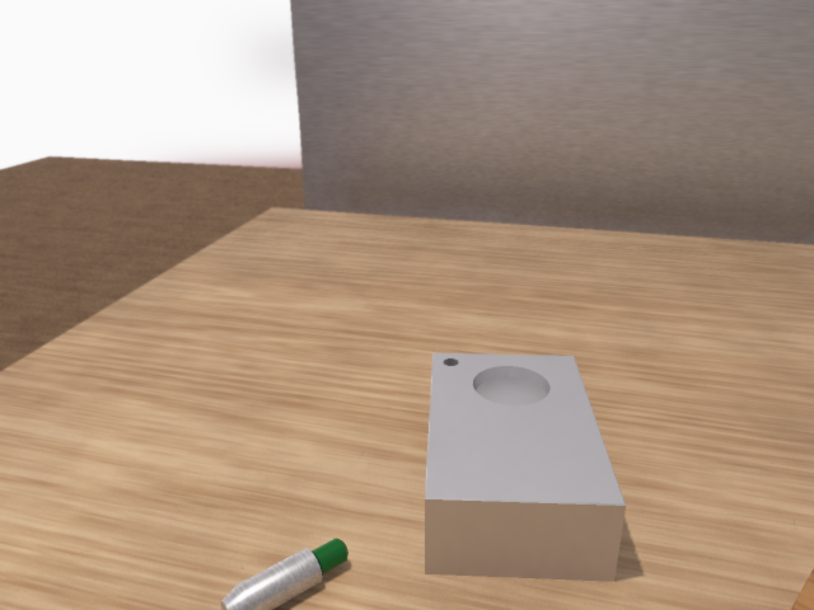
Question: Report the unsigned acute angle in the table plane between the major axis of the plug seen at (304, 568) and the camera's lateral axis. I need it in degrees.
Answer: Roughly 38 degrees

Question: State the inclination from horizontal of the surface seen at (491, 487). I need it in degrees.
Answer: Roughly 0 degrees

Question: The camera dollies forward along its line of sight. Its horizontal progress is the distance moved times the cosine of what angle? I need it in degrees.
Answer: Roughly 24 degrees

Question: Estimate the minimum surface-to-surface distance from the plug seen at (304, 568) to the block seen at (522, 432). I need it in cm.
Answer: Roughly 3 cm

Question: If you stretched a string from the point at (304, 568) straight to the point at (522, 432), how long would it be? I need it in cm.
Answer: Roughly 10 cm

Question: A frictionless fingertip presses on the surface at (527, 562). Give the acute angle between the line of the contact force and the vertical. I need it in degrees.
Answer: Roughly 90 degrees

